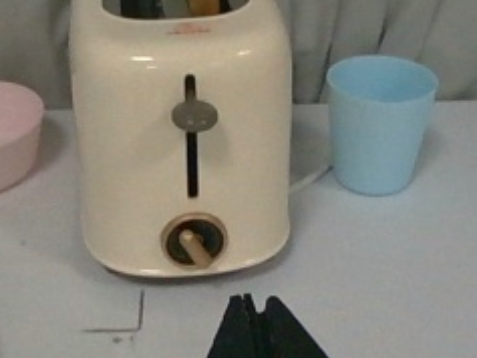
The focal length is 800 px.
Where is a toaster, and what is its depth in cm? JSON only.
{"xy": [182, 97], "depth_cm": 43.4}
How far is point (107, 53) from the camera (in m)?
0.438
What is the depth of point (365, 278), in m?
0.508
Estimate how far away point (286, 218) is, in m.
0.512
